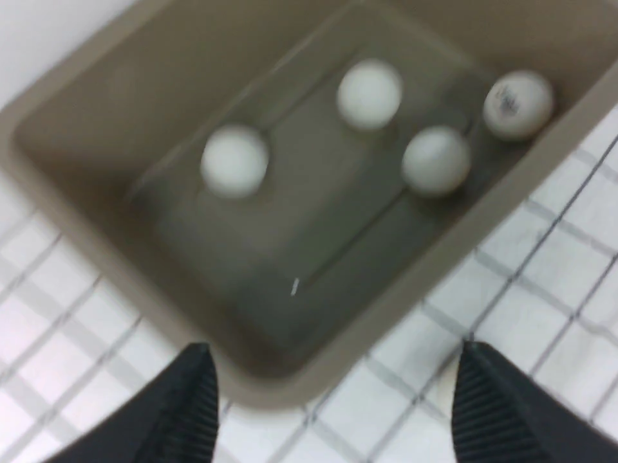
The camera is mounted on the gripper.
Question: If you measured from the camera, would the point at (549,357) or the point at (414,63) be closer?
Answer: point at (549,357)

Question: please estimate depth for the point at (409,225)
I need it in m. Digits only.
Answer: 0.356

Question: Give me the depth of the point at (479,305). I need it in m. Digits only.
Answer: 0.335

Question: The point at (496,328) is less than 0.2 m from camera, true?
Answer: no

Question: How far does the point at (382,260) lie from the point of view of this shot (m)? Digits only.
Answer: 0.348

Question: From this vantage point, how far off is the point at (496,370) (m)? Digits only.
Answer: 0.099

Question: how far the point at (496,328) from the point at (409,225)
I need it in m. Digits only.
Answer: 0.079

